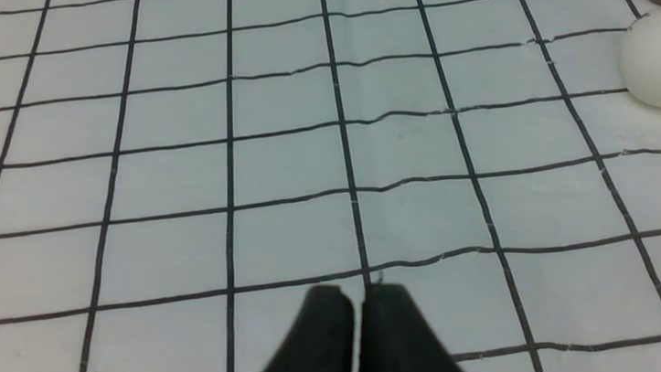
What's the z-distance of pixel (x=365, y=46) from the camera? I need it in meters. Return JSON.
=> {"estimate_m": 0.374}
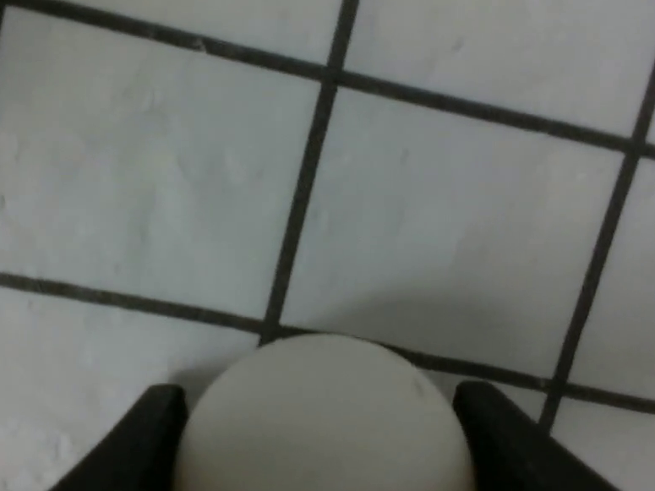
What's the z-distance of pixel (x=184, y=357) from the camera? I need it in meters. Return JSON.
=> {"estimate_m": 0.114}
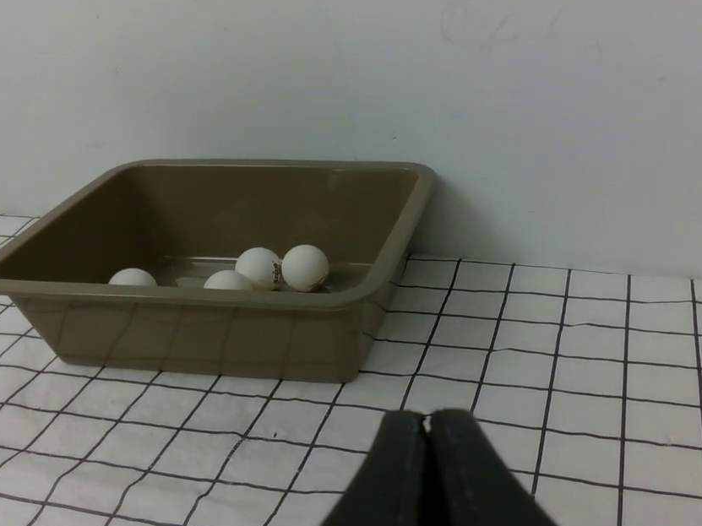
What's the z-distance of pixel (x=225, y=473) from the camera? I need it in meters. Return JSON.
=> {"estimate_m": 0.485}
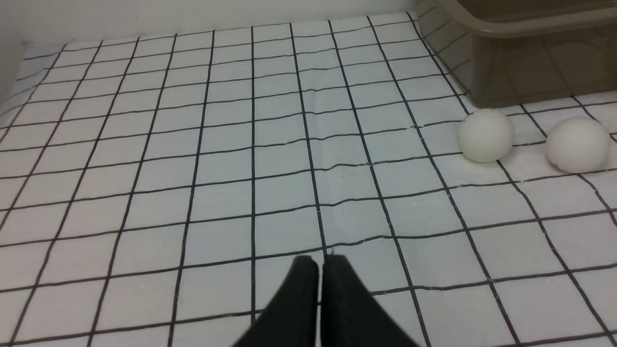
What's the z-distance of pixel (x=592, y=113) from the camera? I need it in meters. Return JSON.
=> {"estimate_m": 0.369}
